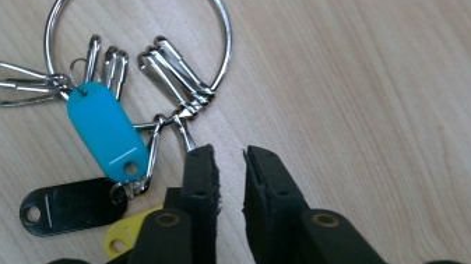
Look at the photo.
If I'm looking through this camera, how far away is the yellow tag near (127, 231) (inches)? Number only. 5.3
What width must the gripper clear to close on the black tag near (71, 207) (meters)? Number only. 0.021
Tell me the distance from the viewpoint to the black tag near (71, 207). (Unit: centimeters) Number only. 13.5
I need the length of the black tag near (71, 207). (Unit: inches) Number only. 1.9
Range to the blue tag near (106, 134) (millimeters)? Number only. 132
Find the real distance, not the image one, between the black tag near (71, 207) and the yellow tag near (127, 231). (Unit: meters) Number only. 0.027
